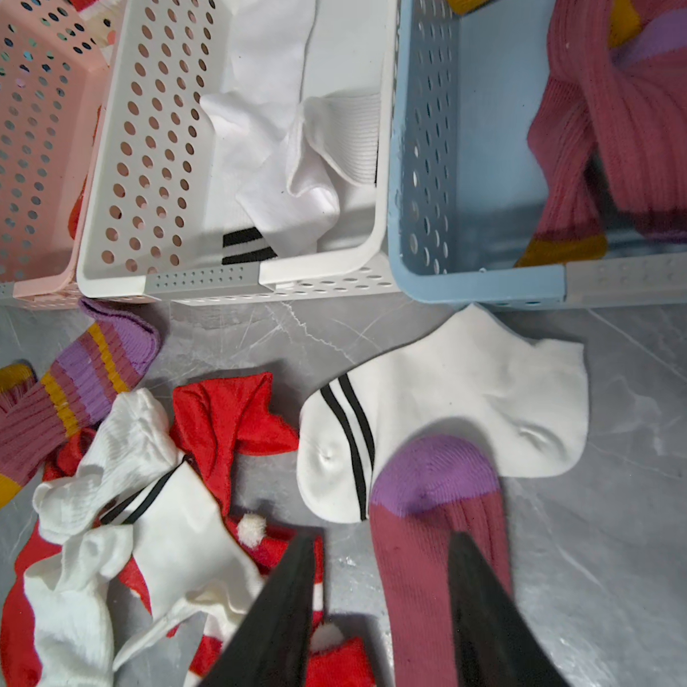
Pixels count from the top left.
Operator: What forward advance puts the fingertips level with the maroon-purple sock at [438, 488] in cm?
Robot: ~8.7cm.
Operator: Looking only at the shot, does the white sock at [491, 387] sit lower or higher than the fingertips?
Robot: Higher.
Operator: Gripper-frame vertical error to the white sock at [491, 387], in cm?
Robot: 3.1cm down.
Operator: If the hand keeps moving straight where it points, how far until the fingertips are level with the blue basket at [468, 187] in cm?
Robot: ~18.9cm.
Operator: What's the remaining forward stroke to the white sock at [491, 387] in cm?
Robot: ~11.5cm.
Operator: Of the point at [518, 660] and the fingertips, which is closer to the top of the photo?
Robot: The fingertips.
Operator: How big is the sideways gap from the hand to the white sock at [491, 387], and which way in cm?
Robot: 6.5cm right.
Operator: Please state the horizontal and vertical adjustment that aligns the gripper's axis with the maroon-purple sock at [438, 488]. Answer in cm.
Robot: 3.5cm right, 7.2cm down.
